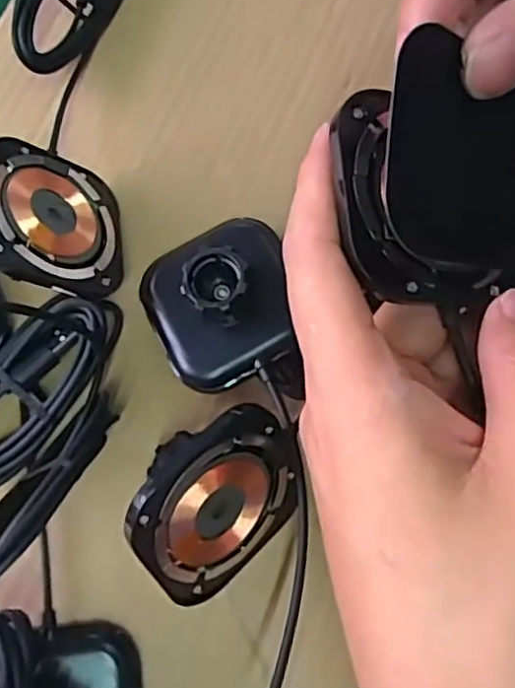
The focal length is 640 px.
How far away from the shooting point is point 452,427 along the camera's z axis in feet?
0.494

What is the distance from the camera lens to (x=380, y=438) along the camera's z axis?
143mm

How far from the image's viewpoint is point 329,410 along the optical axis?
149mm

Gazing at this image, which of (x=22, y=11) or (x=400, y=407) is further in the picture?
(x=22, y=11)

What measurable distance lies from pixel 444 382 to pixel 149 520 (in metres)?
0.095

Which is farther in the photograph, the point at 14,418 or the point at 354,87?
the point at 354,87

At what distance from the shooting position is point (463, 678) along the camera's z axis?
0.135 meters

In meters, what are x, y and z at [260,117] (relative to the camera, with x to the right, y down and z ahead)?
(0.002, -0.099, 0.270)

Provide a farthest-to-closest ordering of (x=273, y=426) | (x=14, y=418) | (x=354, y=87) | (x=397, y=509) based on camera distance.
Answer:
(x=354, y=87), (x=14, y=418), (x=273, y=426), (x=397, y=509)

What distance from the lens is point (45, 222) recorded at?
0.228m

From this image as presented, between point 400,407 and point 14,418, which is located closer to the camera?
point 400,407

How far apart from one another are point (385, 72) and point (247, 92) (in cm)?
6.3

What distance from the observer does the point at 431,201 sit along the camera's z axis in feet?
0.570

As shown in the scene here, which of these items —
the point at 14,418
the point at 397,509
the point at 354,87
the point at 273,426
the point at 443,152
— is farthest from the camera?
the point at 354,87

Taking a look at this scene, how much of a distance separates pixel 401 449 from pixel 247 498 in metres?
0.093

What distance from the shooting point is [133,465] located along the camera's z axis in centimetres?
24.9

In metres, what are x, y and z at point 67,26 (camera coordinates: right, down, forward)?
(-0.087, -0.146, 0.270)

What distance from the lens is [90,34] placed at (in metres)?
0.270

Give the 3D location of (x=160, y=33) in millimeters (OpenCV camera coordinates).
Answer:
(-44, -143, 274)

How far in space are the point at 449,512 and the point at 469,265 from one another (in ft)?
0.223

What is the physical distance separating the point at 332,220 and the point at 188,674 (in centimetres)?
16.7

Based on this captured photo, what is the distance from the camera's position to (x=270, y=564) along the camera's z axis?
244 mm

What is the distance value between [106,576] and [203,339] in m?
0.091
